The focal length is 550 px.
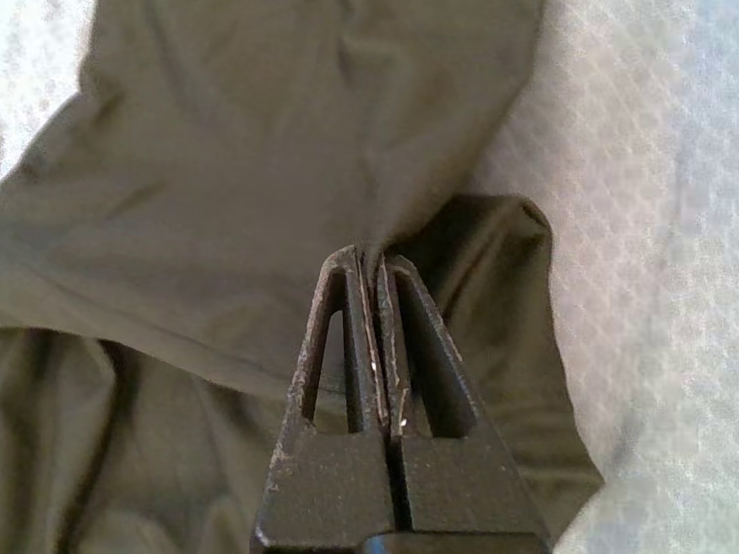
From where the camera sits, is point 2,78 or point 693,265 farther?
point 2,78

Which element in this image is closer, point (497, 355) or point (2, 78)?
point (497, 355)

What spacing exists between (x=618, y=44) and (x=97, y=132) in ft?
0.61

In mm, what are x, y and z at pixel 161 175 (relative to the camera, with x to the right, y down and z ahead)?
(-74, -36, 187)

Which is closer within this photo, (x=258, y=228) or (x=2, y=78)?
(x=258, y=228)

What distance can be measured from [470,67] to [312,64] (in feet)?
0.17

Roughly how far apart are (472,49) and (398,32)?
25 mm

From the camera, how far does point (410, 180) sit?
15.5cm

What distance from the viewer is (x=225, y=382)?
6.40 inches

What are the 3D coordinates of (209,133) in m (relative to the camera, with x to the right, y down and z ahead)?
(-0.057, -0.051, 0.188)

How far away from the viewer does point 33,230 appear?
0.610 ft

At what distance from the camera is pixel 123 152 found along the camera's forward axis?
192mm

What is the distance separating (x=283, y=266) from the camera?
0.17 m

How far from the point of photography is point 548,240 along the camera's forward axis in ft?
0.56

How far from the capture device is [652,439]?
16.6cm

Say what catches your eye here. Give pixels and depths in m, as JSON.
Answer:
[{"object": "garment", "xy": [250, 135], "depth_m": 0.184}]

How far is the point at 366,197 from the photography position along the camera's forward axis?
16.7cm

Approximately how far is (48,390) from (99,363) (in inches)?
1.04
